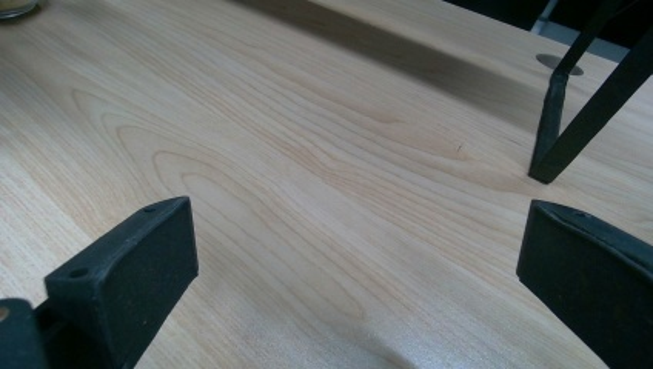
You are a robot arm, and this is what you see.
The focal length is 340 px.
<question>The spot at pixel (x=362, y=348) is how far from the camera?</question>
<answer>11.8 cm</answer>
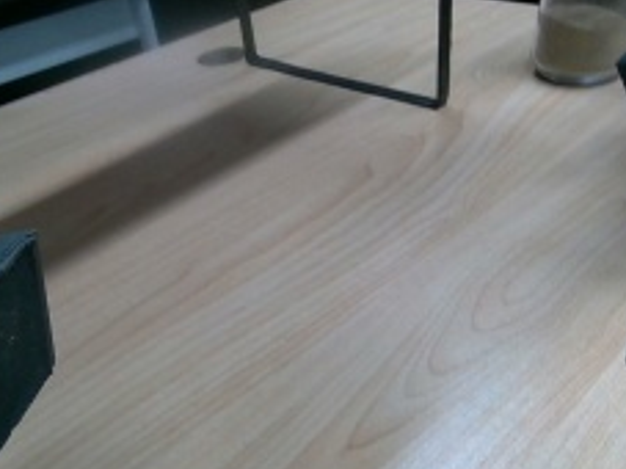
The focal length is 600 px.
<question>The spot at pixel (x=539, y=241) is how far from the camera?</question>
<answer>24.5 cm</answer>
